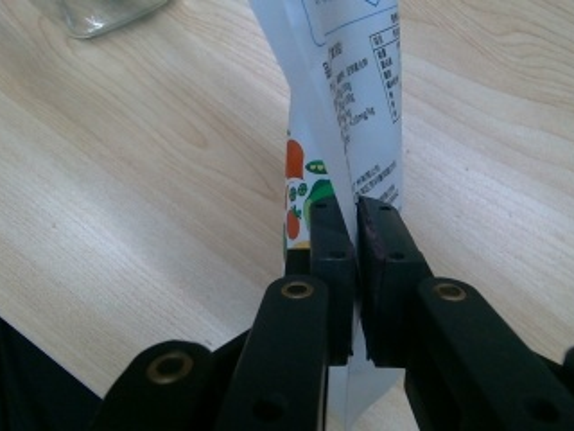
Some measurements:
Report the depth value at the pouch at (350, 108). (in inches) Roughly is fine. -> About 4 in
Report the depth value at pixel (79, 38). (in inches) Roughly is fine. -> About 9 in
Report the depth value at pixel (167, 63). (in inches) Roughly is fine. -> About 9 in
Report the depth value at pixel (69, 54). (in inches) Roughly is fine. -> About 9 in
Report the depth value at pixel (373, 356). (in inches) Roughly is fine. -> About 3 in
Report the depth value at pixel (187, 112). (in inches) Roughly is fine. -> About 9 in
